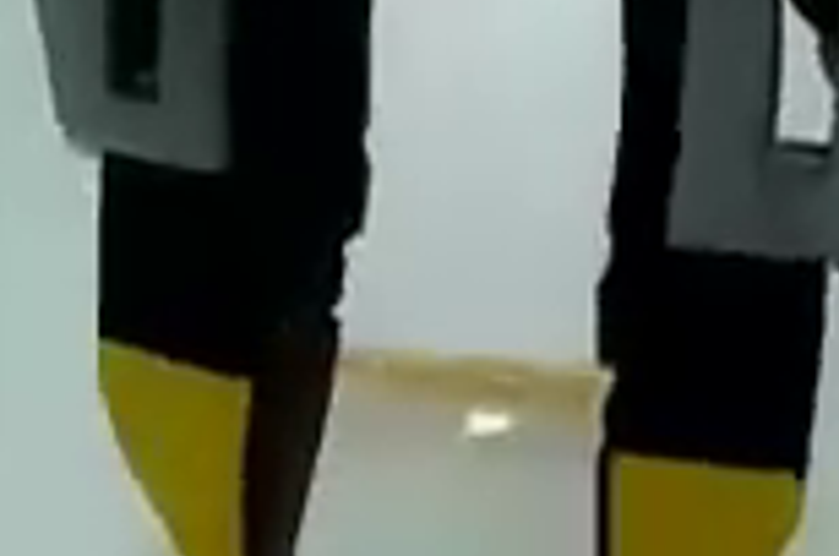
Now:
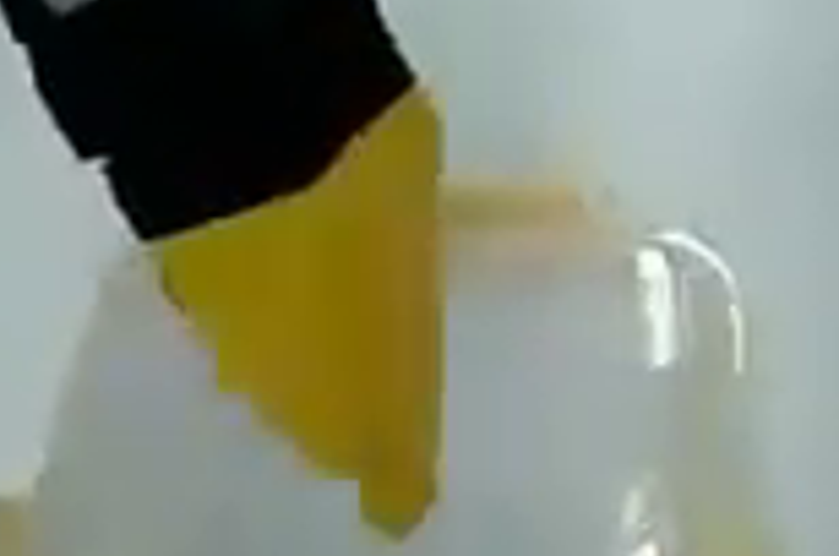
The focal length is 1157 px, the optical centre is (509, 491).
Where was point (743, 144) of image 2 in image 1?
hidden
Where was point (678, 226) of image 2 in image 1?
hidden
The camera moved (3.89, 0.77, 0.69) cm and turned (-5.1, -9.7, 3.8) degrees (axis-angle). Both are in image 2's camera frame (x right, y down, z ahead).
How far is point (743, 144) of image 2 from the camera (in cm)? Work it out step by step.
In image 1: hidden, so can't triangulate
Estimated depth: about 27.7 cm
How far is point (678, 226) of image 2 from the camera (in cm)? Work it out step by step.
In image 1: hidden, so can't triangulate
Estimated depth: about 26.8 cm
